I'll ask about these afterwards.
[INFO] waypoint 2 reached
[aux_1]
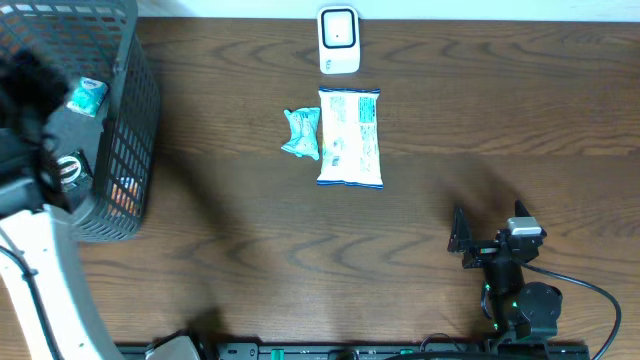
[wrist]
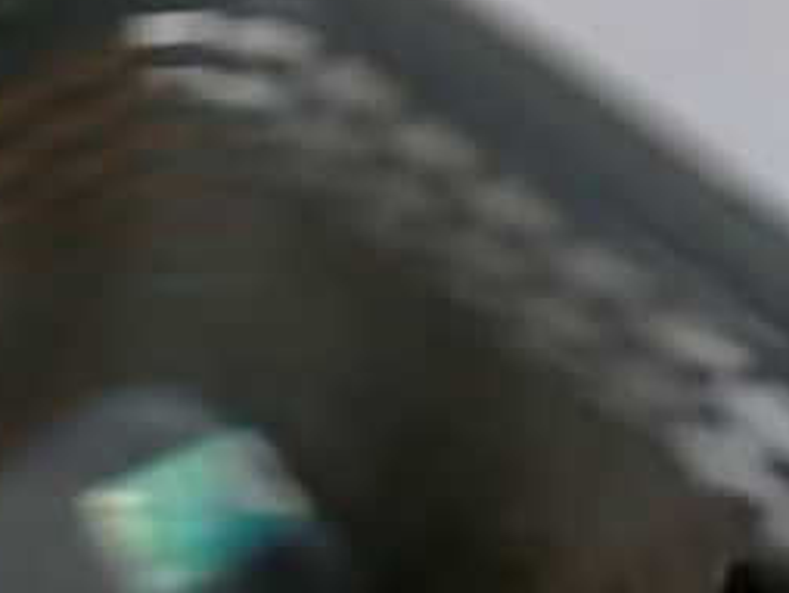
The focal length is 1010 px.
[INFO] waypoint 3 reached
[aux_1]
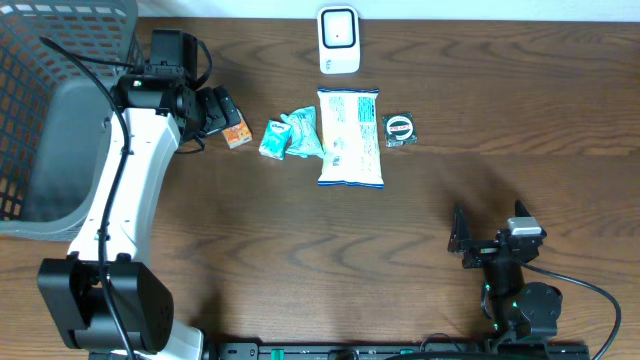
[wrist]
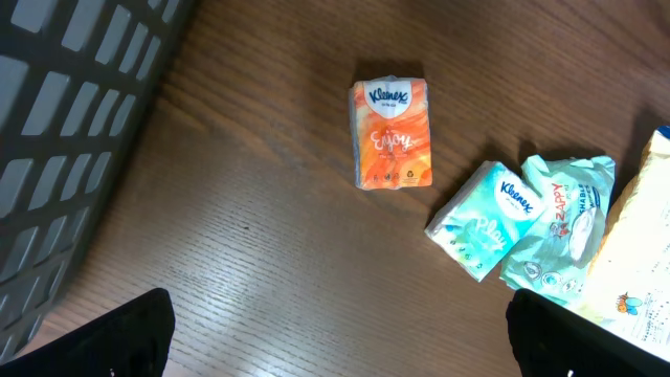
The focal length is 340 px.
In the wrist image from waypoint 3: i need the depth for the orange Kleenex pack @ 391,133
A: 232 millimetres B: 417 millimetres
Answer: A
